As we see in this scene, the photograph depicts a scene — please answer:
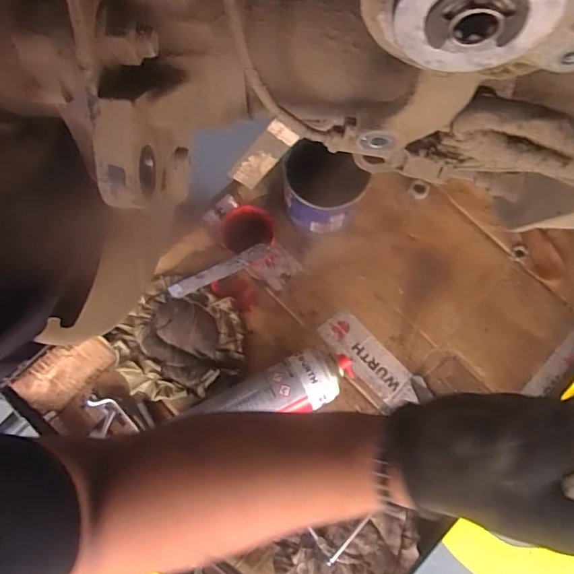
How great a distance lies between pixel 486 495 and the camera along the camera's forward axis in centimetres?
23.6

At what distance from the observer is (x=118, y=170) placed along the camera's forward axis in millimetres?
208

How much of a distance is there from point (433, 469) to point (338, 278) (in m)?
0.370

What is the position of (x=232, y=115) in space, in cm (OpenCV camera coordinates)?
(-2.9, -9.1, 25.7)

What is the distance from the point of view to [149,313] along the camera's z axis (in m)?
0.590

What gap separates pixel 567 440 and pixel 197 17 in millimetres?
243

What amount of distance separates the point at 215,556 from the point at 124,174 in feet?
0.835

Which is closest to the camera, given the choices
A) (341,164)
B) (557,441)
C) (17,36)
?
(17,36)

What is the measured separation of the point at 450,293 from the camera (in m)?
0.615

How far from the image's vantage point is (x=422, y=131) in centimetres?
20.8

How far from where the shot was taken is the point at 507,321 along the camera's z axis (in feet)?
1.978

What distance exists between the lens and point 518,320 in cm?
60.4

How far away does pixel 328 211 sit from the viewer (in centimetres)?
56.8

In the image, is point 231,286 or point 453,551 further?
point 453,551

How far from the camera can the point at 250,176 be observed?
255mm

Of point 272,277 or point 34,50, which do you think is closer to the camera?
point 34,50

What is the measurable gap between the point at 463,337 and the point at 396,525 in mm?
233

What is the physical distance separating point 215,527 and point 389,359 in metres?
0.338

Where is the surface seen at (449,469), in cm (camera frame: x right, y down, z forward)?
(8.3, 9.4, 24.8)

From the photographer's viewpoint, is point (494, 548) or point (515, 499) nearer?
point (515, 499)

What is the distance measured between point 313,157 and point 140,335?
305mm

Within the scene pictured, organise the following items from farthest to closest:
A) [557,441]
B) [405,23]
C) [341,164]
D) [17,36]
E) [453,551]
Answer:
[453,551] > [341,164] > [557,441] > [17,36] > [405,23]

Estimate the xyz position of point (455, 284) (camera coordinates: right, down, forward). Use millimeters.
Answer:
(216, -3, 619)
